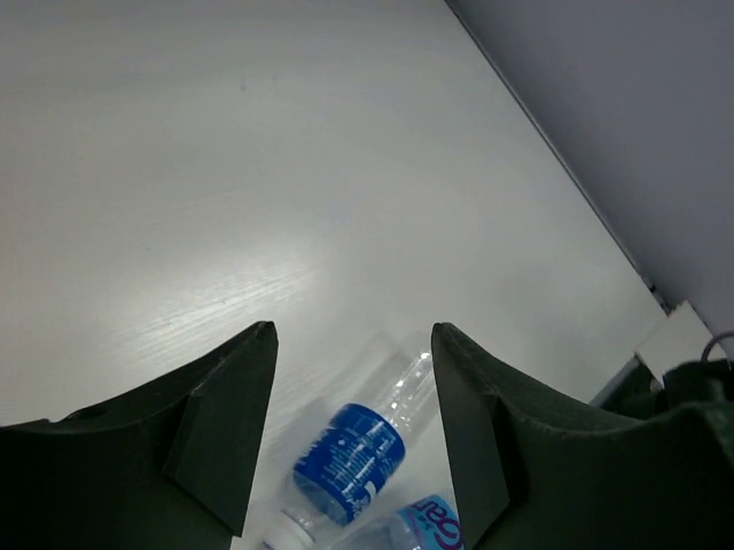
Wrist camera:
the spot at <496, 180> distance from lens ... 61.9 cm
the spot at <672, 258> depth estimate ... 70.4 cm
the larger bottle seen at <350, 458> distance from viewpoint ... 31.5 cm
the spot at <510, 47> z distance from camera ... 79.0 cm
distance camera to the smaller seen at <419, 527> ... 32.6 cm
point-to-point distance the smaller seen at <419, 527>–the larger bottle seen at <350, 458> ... 7.5 cm
